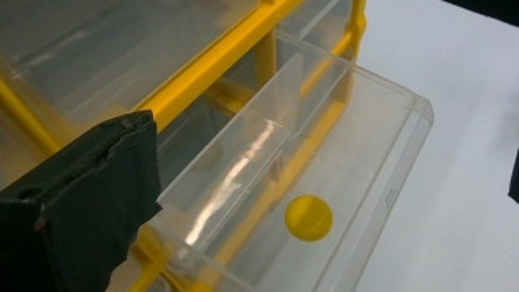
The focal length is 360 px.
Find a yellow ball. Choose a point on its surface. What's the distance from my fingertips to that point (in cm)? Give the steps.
Where the fingertips would meet: pixel (332, 136), depth ~ 11.4 cm
Yellow ball: pixel (310, 215), depth ~ 21.5 cm
Forward = object depth - fingertip depth = 21.5 - 11.4 = 10.1 cm
Right of the fingertips ~ -0.4 cm
Down from the fingertips ~ 5.4 cm
Distance = sqrt(forward**2 + right**2 + down**2) = sqrt(10.1**2 + (-0.4)**2 + 5.4**2) = 11.5 cm
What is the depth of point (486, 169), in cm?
38.2
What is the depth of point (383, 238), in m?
0.331
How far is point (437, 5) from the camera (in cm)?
57.0
